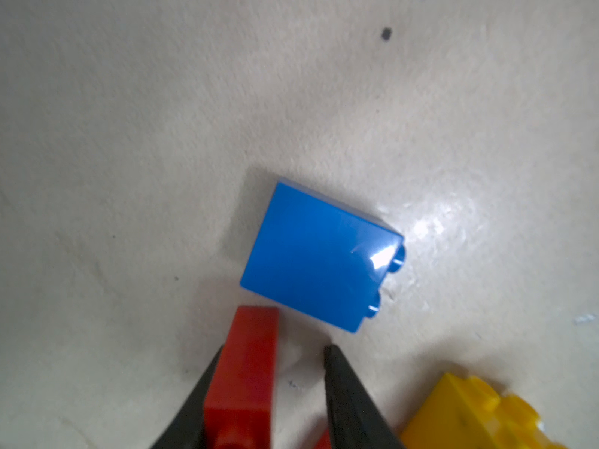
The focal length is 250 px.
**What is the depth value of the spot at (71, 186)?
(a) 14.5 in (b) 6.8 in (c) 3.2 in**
(c)

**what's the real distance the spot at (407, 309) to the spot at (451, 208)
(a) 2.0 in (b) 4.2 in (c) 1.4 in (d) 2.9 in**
(c)

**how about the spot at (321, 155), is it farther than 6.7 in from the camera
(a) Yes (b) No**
(b)

